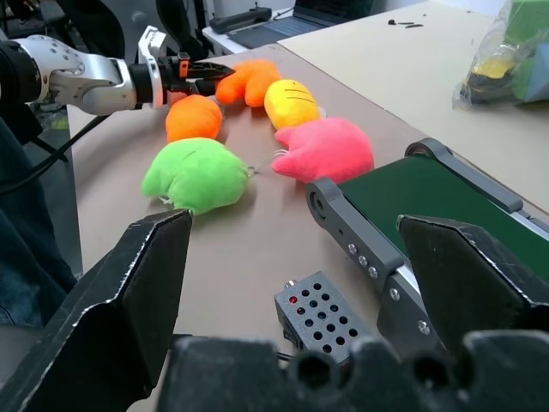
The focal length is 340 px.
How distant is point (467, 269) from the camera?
2.80 inches

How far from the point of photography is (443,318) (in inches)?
3.20

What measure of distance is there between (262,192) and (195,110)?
13.3 centimetres

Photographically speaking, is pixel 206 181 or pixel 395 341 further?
pixel 206 181

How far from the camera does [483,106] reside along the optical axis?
442 mm

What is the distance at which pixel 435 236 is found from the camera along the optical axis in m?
0.083

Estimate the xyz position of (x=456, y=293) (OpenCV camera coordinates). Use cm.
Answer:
(4.2, 2.0, 7.5)

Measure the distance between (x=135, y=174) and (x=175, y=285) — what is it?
361 millimetres

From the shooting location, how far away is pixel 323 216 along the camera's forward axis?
0.259m

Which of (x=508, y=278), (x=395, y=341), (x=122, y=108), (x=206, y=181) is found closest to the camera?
(x=508, y=278)

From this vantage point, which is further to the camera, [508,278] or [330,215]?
[330,215]

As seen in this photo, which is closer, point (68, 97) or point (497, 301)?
point (497, 301)

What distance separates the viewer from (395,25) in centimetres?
71.5

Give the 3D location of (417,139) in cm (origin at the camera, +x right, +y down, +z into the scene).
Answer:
(18.0, -8.0, 41.0)

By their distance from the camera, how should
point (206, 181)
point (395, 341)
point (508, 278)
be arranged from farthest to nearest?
1. point (206, 181)
2. point (395, 341)
3. point (508, 278)

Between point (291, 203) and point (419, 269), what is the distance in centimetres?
26.7

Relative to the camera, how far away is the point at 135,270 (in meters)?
0.062

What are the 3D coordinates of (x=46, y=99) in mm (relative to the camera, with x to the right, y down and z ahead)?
(-249, -117, 376)

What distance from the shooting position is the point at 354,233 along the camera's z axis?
0.222 meters

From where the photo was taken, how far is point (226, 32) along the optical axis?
3.725 ft

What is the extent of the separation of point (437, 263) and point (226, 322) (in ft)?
0.701

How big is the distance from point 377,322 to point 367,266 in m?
0.050

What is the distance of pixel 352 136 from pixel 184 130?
19.4 cm
